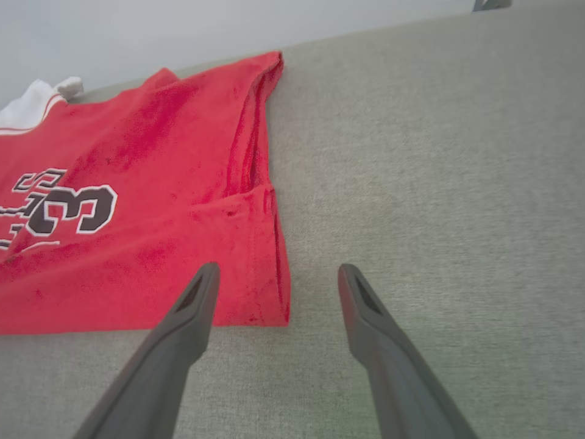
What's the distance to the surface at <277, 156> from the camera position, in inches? About 9.6 in
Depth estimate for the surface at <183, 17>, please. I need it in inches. About 18.6 in
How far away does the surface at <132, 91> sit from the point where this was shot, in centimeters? About 31.3 cm
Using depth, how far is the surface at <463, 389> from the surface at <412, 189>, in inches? About 4.8 in
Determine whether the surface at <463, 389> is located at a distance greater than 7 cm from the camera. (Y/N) Y
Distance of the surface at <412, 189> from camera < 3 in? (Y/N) N
